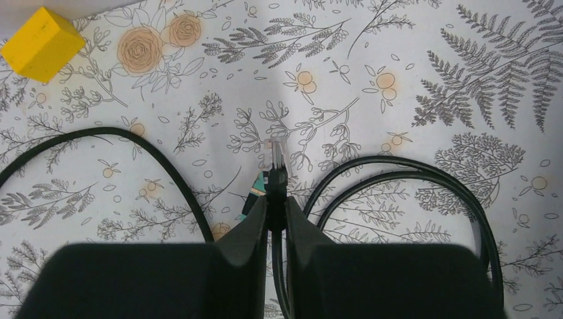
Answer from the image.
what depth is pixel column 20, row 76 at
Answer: It's roughly 24.1 centimetres from the lens.
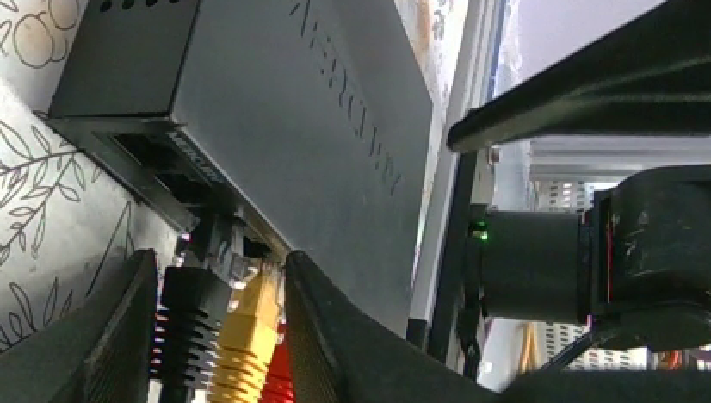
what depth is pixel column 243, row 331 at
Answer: It's roughly 14.9 centimetres from the lens.
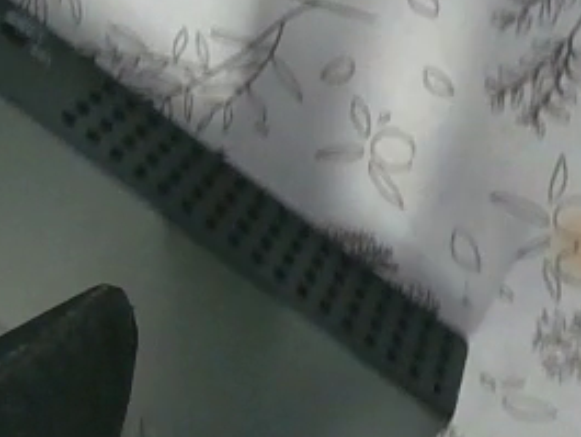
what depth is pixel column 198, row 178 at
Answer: It's roughly 17.8 centimetres from the lens.
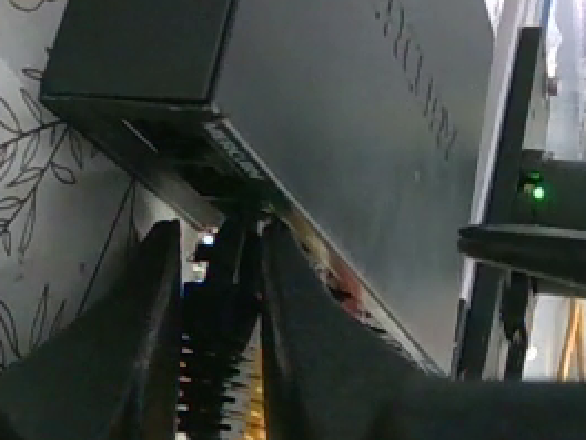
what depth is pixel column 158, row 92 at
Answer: It's roughly 11.5 centimetres from the lens.
